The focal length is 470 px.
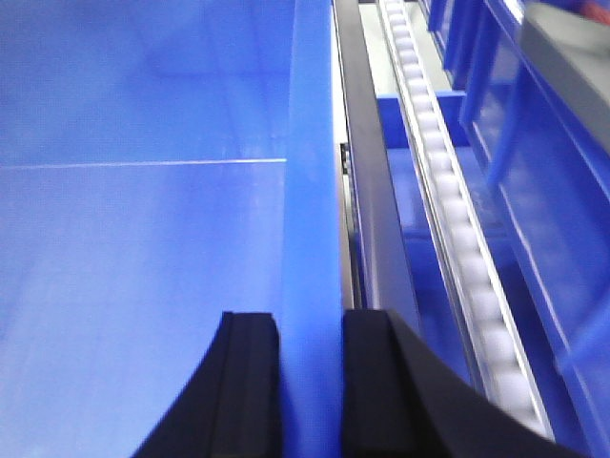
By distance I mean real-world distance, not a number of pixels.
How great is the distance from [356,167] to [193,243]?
151 millimetres

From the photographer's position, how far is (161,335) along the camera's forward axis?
27.3 cm

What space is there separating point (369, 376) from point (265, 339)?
0.073 ft

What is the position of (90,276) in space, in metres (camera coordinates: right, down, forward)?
(-0.130, 0.037, 0.291)

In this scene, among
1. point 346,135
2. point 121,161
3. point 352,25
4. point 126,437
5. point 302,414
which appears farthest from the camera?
point 352,25

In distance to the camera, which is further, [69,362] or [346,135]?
[346,135]

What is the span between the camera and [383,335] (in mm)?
98

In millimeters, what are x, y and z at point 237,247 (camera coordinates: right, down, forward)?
(-42, 21, 313)

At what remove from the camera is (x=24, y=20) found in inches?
9.92

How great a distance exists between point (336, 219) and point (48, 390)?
214 millimetres

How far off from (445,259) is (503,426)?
370mm

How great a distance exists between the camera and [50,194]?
0.319 meters

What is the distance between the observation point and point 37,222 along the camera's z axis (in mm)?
326

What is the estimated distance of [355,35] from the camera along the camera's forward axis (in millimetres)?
571

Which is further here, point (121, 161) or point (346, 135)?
point (346, 135)

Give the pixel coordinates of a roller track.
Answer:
(449, 182)

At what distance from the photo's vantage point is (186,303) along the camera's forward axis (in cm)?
28.5

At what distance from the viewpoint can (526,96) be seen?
1.156ft
